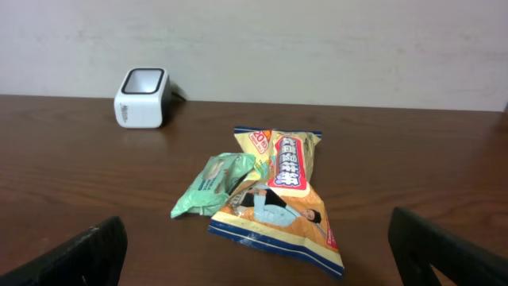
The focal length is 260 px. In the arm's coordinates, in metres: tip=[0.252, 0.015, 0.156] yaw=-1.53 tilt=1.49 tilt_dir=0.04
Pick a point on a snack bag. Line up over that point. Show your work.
Snack bag: at (272, 218)
Going straight down, the gripper lands: below the image
Offset right in the image ~ 0.021 m
Offset up in the image ~ 0.127 m
Image right, in the arm's axes = (cos(yaw), sin(yaw)) = (cos(-1.53), sin(-1.53)) = (0.041, -0.999)
Image up, in the arm's axes = (-sin(yaw), cos(yaw)) = (0.999, 0.041)
Move = offset right * image right + offset up * image up = 0.021 * (0.041, -0.999) + 0.127 * (0.999, 0.041) = (0.128, -0.016) m
New position = tip + move = (0.252, 0.015) + (0.128, -0.016) = (0.380, -0.001) m
Distance to move = sqrt(0.128**2 + (-0.016)**2) = 0.129 m
Lined up already (within 0.02 m)? 0.129 >= 0.02, so no
